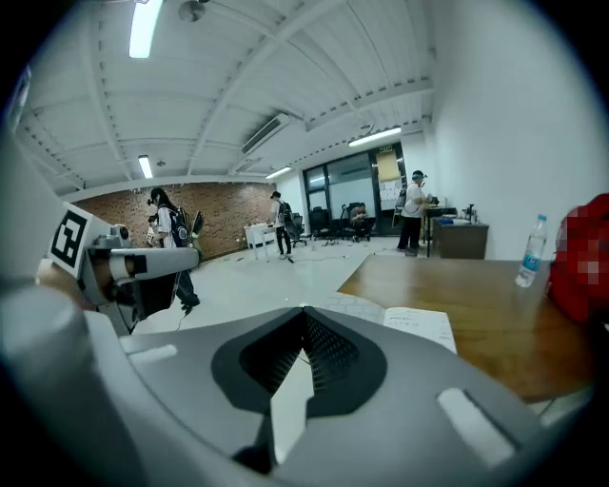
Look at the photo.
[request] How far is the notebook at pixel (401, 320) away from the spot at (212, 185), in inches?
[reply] They're about 206.6 in apart.
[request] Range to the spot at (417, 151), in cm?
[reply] Maybe 255.1 cm.
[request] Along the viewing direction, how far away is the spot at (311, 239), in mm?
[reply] It's 4659 mm away.
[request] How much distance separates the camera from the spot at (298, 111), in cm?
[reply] 213.6 cm.
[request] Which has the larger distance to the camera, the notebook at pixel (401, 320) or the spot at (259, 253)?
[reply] The spot at (259, 253) is further away.
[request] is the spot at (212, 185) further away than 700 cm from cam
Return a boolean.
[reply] false
